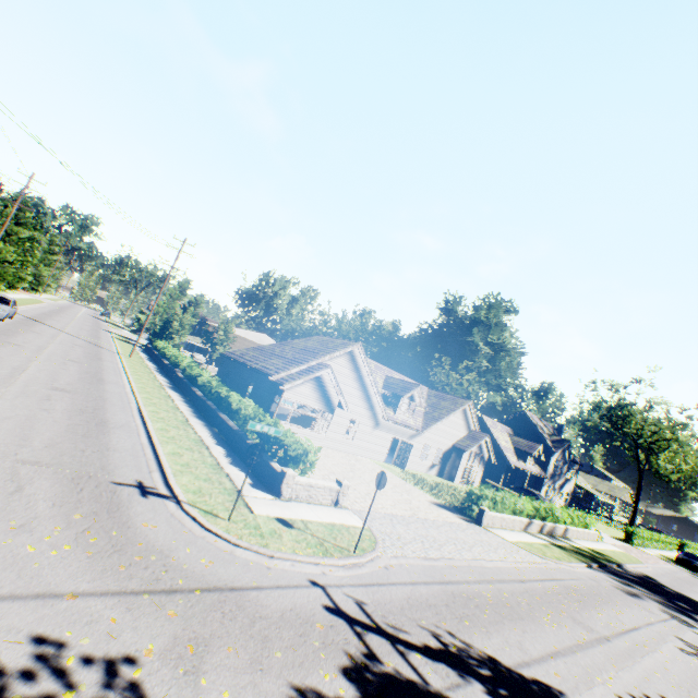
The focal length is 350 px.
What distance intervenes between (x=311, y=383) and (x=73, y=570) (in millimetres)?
16893

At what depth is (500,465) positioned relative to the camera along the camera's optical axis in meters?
41.2

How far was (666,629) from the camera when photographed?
1387cm

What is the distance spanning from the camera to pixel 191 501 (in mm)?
8938

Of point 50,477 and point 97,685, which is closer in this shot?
point 97,685

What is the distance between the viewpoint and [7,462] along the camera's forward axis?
25.0ft

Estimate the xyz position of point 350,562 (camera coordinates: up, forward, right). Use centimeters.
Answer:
(-557, 912, 4)

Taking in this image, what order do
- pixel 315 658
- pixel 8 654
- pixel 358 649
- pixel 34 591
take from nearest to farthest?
pixel 8 654
pixel 34 591
pixel 315 658
pixel 358 649

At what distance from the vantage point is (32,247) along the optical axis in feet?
162

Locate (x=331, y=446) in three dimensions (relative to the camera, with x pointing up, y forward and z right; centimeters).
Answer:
(-701, 2508, -129)

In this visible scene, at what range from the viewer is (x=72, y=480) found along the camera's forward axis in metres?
7.96

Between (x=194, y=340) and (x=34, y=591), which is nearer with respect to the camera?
(x=34, y=591)

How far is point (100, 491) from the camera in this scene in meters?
7.96

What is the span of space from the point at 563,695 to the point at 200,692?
24.1ft

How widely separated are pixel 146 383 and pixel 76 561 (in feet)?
61.1

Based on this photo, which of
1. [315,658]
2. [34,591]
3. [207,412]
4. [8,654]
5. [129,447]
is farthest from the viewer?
[207,412]

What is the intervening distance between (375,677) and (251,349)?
2545cm

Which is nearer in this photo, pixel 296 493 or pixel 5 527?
pixel 5 527

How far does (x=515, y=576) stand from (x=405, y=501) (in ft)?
20.1

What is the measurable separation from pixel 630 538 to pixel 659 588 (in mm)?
21354

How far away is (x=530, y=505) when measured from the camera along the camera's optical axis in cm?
2322

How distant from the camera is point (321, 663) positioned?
18.0ft

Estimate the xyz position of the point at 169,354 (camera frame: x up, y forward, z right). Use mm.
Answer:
(-580, 33750, -17350)
